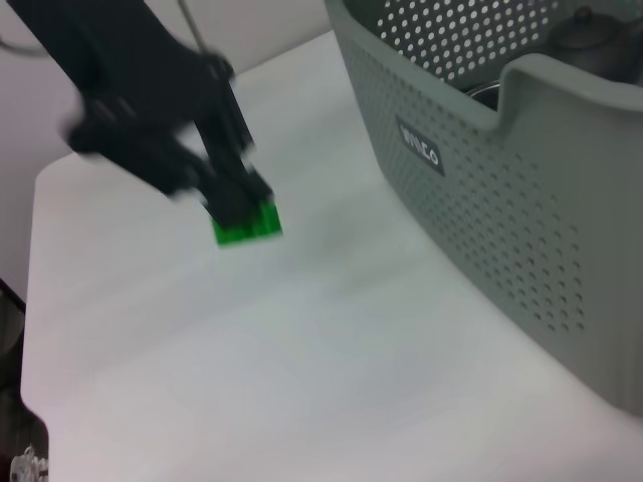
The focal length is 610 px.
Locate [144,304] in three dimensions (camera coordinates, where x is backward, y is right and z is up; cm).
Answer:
(-49.8, -14.9, -5.0)

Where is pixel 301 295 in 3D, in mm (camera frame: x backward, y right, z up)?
(-447, -19, -38)

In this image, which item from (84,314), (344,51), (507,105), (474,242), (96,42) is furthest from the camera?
(84,314)

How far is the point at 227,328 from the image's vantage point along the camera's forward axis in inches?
17.57

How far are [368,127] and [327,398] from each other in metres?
0.21

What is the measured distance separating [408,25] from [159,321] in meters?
0.31

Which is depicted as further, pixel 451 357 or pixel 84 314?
pixel 84 314

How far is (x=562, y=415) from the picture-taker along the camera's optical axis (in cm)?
31.9

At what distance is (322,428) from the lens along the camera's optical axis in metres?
0.36

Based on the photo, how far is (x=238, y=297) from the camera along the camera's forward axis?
0.47m

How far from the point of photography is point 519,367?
13.68 inches

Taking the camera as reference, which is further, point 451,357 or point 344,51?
point 344,51

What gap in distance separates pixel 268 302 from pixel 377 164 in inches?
6.57

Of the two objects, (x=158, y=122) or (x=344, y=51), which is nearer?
(x=158, y=122)

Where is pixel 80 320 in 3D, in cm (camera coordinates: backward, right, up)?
(-51.0, -20.5, -6.4)

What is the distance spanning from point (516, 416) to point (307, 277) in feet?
0.61

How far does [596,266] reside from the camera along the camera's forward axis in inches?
9.66

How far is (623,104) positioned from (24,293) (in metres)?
0.86

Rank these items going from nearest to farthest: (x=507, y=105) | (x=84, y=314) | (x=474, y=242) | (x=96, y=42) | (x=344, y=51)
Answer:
(x=507, y=105) < (x=96, y=42) < (x=474, y=242) < (x=344, y=51) < (x=84, y=314)

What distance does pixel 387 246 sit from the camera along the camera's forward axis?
0.46 m

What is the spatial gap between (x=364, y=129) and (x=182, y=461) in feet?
1.13

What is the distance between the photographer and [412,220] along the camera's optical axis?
0.47 meters

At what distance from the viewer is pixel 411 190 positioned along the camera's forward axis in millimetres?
415
